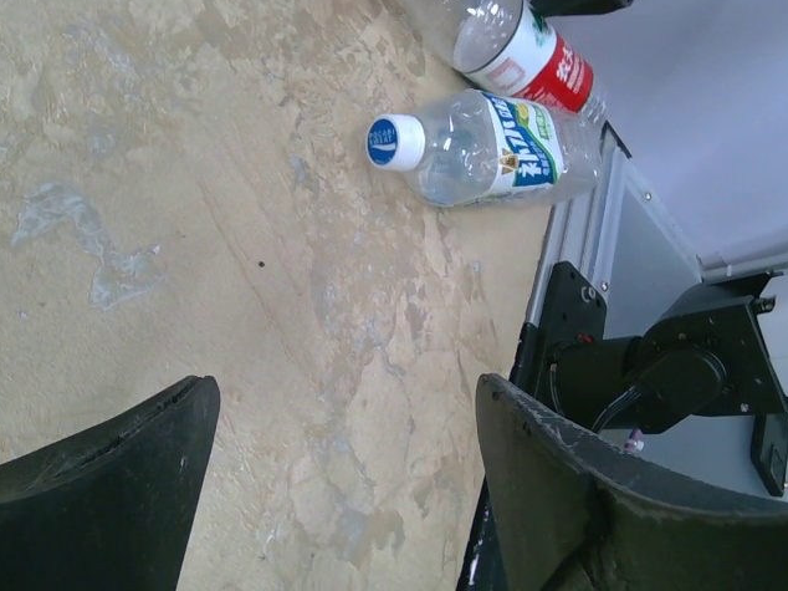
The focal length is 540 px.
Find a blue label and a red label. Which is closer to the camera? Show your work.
Blue label: pixel (384, 131), depth ≈ 29.3 cm
Red label: pixel (559, 87), depth ≈ 39.0 cm
Depths: 29.3 < 39.0
Closer to the camera: blue label
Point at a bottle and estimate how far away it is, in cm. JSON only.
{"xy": [486, 148], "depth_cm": 30.8}
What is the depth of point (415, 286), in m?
0.33
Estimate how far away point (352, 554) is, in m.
0.27
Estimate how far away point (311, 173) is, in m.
0.30
